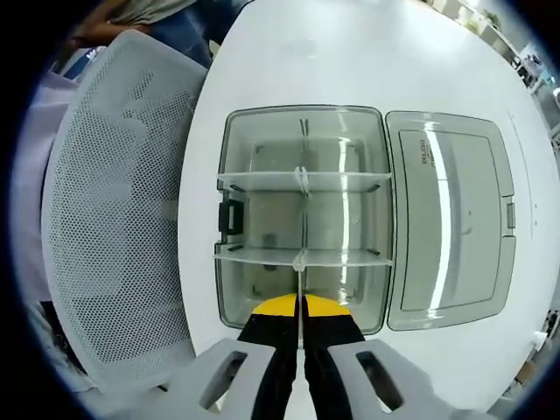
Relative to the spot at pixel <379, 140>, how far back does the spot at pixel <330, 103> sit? 4.6 cm
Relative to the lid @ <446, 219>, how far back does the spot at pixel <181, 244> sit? 6.7 cm
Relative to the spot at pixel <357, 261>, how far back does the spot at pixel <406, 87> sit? 4.8 cm
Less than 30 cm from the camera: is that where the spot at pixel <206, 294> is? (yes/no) yes
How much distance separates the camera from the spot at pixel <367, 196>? 14.7 cm
